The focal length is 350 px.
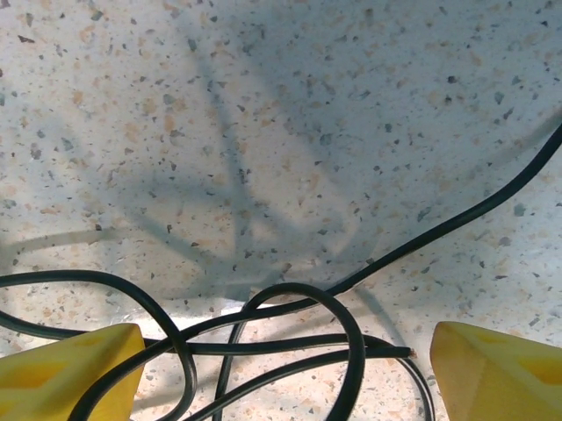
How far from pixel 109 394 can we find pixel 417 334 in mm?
90

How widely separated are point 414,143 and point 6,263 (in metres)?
0.13

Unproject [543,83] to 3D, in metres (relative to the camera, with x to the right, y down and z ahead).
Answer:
(0.072, -0.036, 0.094)

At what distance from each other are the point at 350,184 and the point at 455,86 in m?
0.04

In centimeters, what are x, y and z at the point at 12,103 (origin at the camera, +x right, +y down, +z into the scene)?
(-7.6, -3.1, 9.6)

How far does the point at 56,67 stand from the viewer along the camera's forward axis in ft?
0.31

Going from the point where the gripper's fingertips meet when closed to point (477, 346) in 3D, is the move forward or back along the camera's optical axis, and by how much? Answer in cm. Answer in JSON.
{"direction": "back", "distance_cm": 1.9}

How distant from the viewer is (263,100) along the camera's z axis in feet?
0.31

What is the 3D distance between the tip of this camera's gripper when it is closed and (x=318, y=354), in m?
0.03

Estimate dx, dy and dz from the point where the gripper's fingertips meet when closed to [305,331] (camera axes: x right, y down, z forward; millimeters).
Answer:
(6, 4, 19)

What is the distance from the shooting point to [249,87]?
0.310 feet

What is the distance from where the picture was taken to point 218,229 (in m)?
0.10

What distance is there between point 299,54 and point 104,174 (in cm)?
6.6

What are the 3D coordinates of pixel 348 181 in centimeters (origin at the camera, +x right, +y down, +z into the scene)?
(1.9, -0.9, 10.0)

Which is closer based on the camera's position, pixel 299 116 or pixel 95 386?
pixel 95 386

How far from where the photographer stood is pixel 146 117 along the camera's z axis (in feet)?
0.32

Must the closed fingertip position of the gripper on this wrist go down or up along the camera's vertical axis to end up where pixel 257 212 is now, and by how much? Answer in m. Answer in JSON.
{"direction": "up", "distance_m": 0.035}

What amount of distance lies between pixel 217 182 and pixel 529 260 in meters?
0.10

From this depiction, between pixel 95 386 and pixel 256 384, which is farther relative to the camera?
pixel 256 384

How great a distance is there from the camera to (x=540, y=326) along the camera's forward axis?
110 mm

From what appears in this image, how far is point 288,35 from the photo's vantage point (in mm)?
91

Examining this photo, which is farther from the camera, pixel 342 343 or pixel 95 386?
pixel 342 343

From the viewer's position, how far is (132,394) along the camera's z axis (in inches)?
3.50

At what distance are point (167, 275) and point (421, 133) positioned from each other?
87 millimetres

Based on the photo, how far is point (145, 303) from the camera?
4.06 inches
